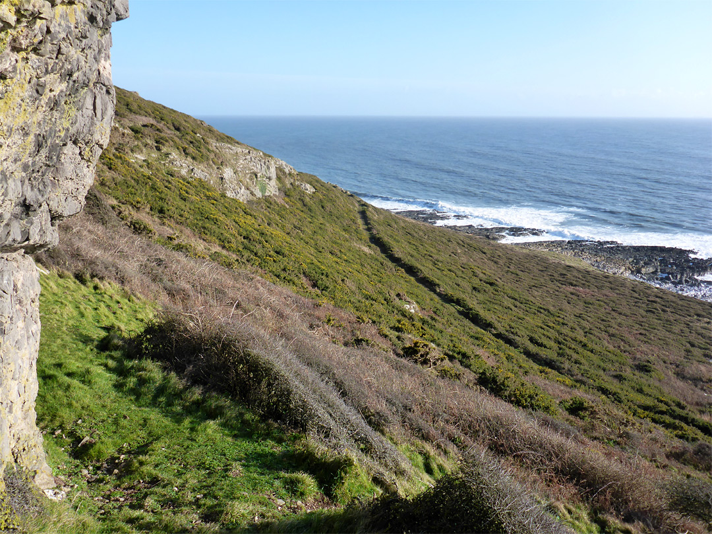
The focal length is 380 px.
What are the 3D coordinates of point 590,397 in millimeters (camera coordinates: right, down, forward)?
(11892, 6606, 19453)

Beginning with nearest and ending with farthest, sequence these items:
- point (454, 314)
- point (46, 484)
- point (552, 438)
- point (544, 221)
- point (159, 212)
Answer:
point (46, 484)
point (552, 438)
point (159, 212)
point (454, 314)
point (544, 221)

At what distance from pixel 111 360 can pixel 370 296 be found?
56.7 ft

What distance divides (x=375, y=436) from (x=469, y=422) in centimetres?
410

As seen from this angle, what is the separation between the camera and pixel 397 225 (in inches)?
1921

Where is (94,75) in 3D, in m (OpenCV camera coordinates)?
(-3.68, -2.69, 5.39)

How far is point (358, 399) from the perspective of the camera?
9.55 m

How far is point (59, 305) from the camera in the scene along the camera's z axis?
29.6 ft

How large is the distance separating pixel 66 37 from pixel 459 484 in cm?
769

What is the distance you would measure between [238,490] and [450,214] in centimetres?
7534

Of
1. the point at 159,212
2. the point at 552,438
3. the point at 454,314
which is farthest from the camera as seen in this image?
the point at 454,314

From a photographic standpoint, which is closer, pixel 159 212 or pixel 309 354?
pixel 309 354

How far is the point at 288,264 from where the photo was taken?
2291 centimetres

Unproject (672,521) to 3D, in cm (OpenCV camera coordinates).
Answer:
(760, 611, 920)

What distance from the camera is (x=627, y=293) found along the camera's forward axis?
1710 inches

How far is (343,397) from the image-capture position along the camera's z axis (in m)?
9.33

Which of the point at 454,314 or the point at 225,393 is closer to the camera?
the point at 225,393

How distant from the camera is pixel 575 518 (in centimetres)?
851

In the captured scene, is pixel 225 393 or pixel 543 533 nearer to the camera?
pixel 543 533

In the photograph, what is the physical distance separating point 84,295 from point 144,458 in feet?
20.1

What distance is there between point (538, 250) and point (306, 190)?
37.6 meters

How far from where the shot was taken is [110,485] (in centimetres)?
534

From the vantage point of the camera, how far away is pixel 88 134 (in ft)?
18.3
